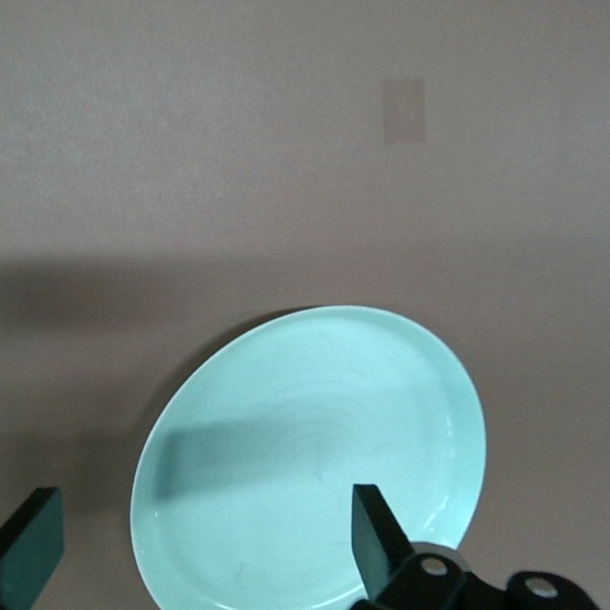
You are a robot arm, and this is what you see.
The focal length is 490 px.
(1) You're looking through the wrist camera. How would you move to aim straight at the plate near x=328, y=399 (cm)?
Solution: 5.5cm to the right; 1.1cm up.
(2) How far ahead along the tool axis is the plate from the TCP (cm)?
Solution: 8.1cm.
